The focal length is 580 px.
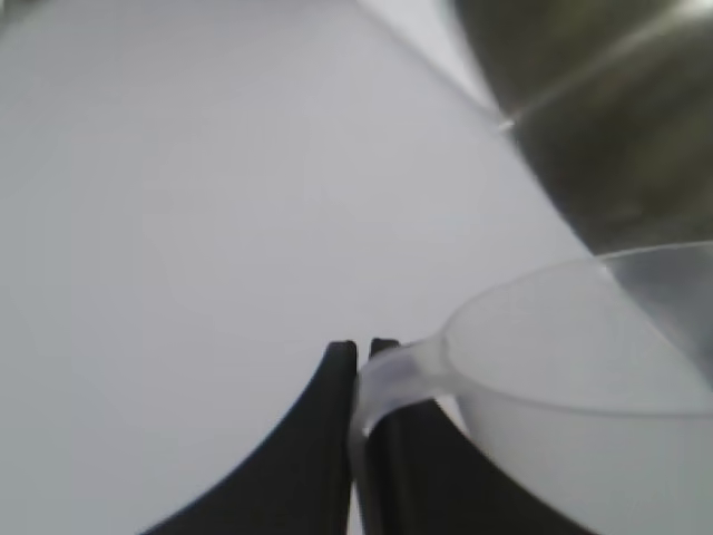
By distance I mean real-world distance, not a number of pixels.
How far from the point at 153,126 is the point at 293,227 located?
95 millimetres

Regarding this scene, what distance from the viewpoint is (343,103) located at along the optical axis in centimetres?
32.5

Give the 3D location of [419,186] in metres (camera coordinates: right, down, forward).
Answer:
(0.031, -0.036, 0.316)

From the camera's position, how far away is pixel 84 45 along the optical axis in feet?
1.059

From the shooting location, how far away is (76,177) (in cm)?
30.5

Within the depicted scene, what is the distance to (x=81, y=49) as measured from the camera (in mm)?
322

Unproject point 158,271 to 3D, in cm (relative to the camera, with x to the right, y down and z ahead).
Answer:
(-10.5, 1.0, 29.6)

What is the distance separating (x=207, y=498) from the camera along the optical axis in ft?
0.223

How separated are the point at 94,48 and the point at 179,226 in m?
0.115

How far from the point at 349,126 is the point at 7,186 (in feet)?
0.597

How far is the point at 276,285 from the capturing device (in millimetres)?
299

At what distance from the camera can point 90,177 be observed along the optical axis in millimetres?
306

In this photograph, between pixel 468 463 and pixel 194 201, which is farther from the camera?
pixel 194 201

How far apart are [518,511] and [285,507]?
0.026 meters

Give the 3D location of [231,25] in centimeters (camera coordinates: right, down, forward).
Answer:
(-7.6, -13.1, 33.2)

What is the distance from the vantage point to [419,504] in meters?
0.067

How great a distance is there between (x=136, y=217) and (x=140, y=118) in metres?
0.057

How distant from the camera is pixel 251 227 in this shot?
305 mm

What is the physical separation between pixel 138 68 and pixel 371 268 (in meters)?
0.171

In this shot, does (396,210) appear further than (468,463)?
Yes

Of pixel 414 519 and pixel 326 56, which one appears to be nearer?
pixel 414 519
